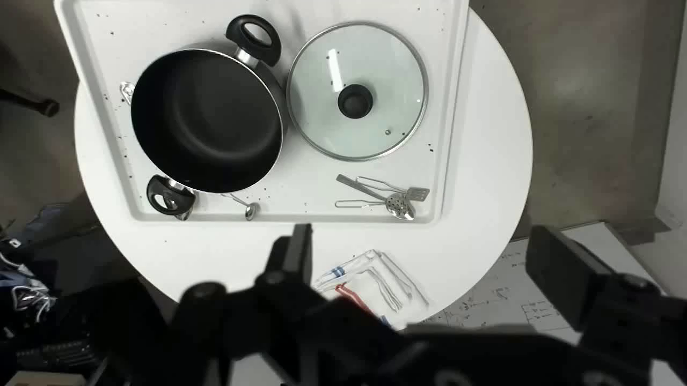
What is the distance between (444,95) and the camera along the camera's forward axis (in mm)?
679

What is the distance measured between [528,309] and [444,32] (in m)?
1.09

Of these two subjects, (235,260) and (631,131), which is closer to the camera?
(235,260)

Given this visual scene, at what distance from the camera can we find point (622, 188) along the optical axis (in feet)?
5.15

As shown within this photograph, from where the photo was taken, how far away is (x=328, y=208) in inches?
32.30

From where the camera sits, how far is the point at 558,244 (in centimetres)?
14.0

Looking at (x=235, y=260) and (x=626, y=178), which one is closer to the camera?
(x=235, y=260)

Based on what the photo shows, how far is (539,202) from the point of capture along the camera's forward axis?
162.3cm

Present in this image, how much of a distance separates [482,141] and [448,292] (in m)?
0.38

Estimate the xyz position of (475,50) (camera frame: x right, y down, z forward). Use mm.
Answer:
(213, -235, 640)

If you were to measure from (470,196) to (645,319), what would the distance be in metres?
0.71

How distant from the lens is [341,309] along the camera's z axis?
3.78 inches

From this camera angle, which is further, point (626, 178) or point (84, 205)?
point (84, 205)

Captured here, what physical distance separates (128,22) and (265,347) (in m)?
0.71

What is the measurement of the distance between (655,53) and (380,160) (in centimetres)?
118.6

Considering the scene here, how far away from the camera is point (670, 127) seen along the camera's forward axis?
142.7cm

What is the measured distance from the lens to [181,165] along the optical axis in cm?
71.9

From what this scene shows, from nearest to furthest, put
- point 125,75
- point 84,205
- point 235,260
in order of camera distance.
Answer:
point 125,75, point 235,260, point 84,205

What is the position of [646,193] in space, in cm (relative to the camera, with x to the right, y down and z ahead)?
(120.6, -0.4, 157.3)

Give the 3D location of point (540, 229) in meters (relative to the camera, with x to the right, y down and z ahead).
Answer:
(0.075, 0.013, 0.151)

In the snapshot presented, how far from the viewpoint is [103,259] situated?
162.5 cm

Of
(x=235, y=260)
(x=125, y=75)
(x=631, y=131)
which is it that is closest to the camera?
(x=125, y=75)

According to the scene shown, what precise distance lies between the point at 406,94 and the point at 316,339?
64.1cm
